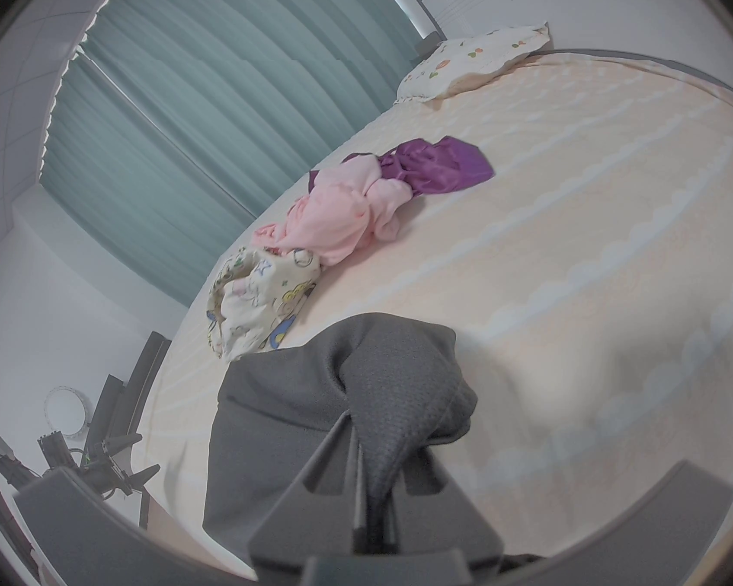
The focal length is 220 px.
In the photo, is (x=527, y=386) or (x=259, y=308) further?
(x=259, y=308)

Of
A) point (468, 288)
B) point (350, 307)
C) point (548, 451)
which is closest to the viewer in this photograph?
point (548, 451)

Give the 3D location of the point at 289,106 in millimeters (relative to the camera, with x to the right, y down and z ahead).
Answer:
(-476, -1161, 1106)

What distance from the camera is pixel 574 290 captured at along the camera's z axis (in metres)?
0.10

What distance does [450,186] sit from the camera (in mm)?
227

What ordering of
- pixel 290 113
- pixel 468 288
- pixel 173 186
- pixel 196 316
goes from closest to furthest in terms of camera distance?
1. pixel 468 288
2. pixel 196 316
3. pixel 290 113
4. pixel 173 186

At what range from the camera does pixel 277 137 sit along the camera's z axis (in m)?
1.23

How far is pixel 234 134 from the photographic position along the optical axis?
1.17 meters

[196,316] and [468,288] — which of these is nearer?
[468,288]

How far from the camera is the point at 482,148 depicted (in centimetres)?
24.3

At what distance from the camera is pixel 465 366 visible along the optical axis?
124mm

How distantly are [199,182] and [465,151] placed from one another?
189.8cm

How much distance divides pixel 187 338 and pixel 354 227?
2.836 feet

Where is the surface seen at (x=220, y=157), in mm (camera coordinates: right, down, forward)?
(-1026, -951, 1258)

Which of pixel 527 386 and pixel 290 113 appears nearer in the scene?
pixel 527 386

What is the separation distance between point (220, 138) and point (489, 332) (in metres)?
1.83

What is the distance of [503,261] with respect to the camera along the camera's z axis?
147 mm

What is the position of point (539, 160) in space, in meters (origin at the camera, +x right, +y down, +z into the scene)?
(0.176, -0.135, 0.173)

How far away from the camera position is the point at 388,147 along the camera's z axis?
0.47m

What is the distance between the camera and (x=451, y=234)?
0.20 m

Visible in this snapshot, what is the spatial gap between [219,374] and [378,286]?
0.33m

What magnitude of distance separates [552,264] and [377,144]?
0.58 m

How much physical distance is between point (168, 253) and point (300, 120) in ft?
5.76
